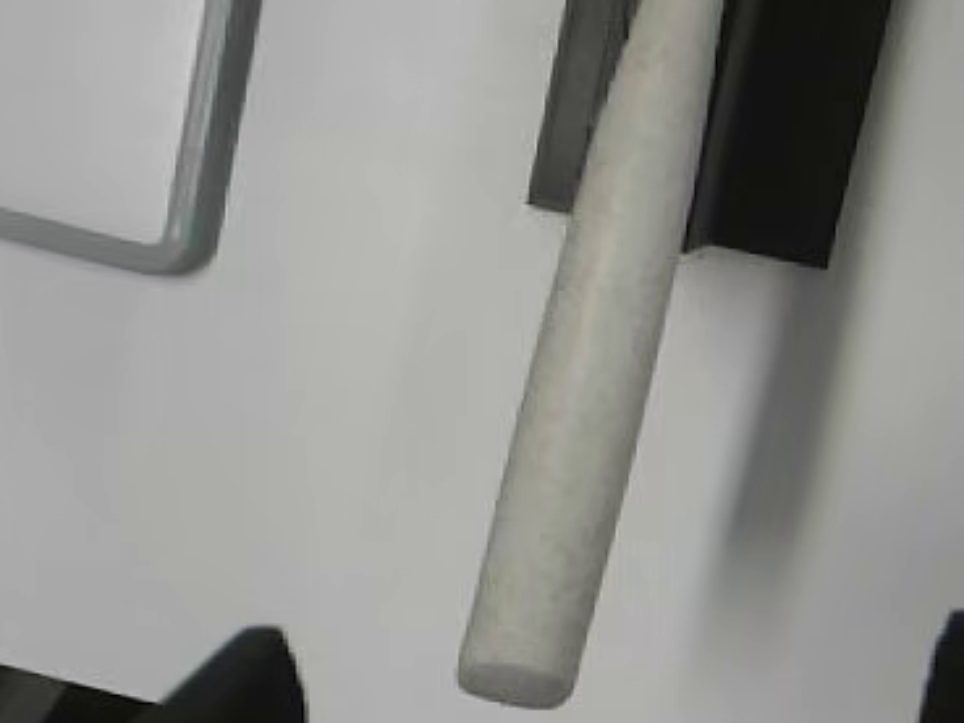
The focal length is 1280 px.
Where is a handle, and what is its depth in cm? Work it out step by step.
Location: (603, 328)
Edge pixels: (555, 281), (664, 308)
Span in pixels = √((664 - 555)² + (308 - 281)²) = 112 px
True span ≈ 1.7 cm
Distance = focal length × true span / span in pixels = 1280 × 1.7 / 112 = 19.4 cm
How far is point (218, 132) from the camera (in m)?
0.327
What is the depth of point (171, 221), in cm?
32.9
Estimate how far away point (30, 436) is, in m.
0.351
